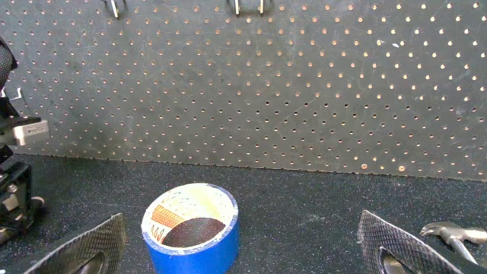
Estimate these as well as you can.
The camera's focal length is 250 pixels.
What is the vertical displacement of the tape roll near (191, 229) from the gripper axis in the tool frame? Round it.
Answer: 15 cm down.
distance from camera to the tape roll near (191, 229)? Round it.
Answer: 28 cm.
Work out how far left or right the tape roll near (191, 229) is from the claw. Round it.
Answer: 6 cm left.
